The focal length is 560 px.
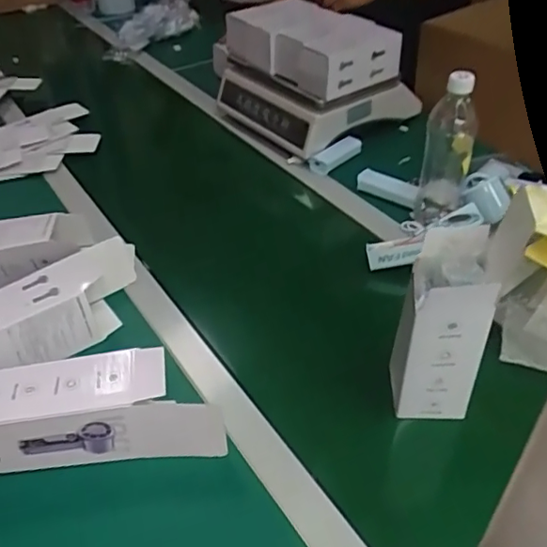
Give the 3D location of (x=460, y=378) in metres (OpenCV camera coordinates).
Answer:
(0.182, 0.102, 0.549)

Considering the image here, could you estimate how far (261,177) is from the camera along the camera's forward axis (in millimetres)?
1143

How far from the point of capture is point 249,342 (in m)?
1.419

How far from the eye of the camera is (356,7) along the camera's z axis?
1166mm

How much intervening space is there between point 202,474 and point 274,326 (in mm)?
851

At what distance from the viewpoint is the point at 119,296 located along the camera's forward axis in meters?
0.757

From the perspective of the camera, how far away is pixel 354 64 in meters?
0.936

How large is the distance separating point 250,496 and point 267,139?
71.8 cm

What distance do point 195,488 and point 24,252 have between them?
1.238 feet

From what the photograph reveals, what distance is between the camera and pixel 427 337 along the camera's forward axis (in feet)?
1.682

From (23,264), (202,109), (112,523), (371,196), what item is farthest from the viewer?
(202,109)

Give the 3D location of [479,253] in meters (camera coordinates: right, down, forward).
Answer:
(0.194, -0.019, 0.532)

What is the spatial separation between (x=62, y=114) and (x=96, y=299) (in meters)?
0.591

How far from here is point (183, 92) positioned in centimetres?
128.3

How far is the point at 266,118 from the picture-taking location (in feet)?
3.392

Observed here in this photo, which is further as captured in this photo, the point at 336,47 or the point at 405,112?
the point at 405,112

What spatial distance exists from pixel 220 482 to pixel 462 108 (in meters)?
0.546

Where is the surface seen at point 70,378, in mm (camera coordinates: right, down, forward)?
(-199, 103, 556)

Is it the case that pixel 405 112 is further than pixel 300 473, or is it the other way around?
pixel 405 112

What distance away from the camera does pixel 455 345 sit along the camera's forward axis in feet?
1.706

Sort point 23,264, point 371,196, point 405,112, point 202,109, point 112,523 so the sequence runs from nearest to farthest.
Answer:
point 112,523, point 23,264, point 371,196, point 405,112, point 202,109

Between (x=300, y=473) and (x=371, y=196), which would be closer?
(x=300, y=473)

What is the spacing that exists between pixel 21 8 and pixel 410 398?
5.316ft
